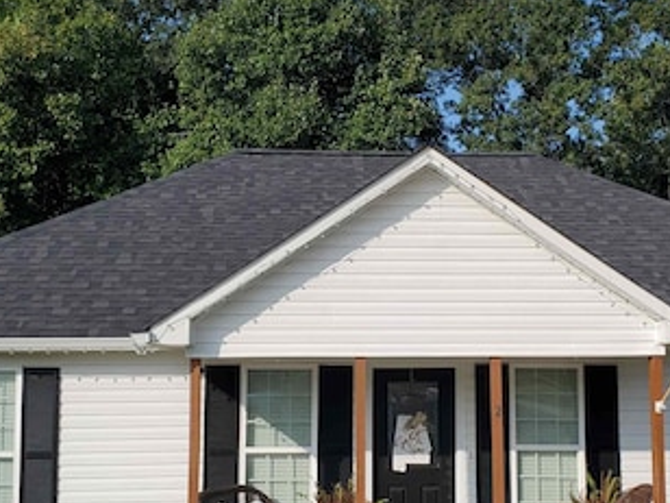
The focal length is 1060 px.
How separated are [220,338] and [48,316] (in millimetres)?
2286

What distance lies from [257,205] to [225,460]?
399cm

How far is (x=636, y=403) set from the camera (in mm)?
11678

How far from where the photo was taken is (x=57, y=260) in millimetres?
13017

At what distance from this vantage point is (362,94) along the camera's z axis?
978 inches

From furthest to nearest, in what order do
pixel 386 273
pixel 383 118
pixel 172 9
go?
pixel 172 9
pixel 383 118
pixel 386 273

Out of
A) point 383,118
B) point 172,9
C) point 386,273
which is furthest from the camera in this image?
point 172,9

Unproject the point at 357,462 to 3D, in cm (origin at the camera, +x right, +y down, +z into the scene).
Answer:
(23, 209, 1042)

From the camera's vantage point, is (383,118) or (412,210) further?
(383,118)

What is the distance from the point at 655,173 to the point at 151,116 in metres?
12.2

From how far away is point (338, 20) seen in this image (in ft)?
81.3

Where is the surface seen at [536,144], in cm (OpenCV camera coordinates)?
(481, -254, 2525)

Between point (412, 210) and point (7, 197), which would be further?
point (7, 197)

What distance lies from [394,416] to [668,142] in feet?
48.8

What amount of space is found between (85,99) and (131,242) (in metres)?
13.1

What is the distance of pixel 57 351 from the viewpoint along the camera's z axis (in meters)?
11.5

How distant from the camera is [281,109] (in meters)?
23.8

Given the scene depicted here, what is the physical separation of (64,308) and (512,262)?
16.2 feet

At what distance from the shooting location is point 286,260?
10602 millimetres

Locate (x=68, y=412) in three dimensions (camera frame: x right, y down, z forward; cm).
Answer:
(-284, 173, 1156)

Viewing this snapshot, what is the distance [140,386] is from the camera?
38.2ft

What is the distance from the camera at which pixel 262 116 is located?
23923 millimetres

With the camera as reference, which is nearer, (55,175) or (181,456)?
(181,456)
